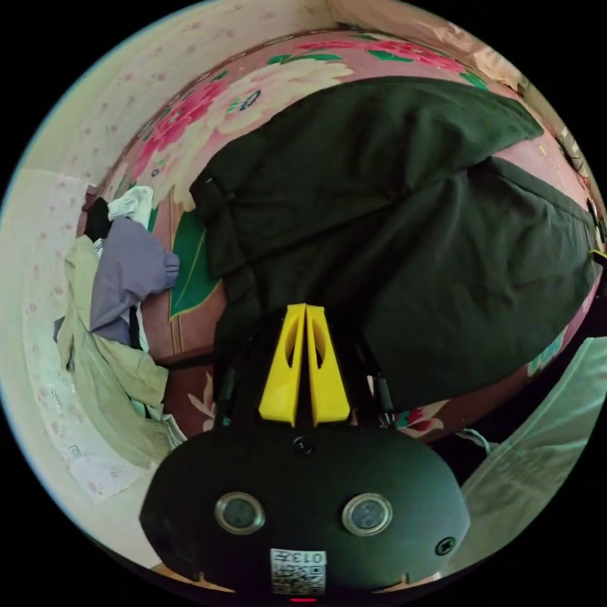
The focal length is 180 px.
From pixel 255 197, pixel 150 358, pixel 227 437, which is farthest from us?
pixel 150 358

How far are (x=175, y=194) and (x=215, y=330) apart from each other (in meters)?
0.264

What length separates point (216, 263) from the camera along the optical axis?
176 millimetres

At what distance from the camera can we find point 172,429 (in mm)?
217

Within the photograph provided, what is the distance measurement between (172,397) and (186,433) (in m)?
0.073

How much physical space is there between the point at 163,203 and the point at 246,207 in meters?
0.238

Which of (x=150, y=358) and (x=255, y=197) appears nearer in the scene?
(x=255, y=197)

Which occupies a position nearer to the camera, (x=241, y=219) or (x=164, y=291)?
(x=241, y=219)

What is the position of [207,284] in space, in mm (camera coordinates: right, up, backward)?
(-117, 29, -192)

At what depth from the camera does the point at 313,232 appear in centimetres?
15.5

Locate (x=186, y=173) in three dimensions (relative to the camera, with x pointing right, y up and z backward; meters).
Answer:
(-0.217, 0.245, -0.223)

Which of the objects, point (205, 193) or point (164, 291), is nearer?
point (205, 193)

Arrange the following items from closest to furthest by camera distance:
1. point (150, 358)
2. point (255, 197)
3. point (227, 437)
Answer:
1. point (227, 437)
2. point (255, 197)
3. point (150, 358)

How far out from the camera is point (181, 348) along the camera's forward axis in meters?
0.207

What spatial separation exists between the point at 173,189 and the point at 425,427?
514 mm

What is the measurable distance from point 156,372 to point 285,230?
0.859 feet

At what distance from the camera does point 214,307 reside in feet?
0.620

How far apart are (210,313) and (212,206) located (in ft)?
0.404

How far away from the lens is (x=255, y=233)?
16.5cm

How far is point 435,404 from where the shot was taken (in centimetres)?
13.4

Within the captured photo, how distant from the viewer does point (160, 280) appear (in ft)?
0.550

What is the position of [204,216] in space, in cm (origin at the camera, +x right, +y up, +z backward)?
(-11.9, 10.8, -17.4)

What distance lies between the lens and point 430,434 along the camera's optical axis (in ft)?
0.446
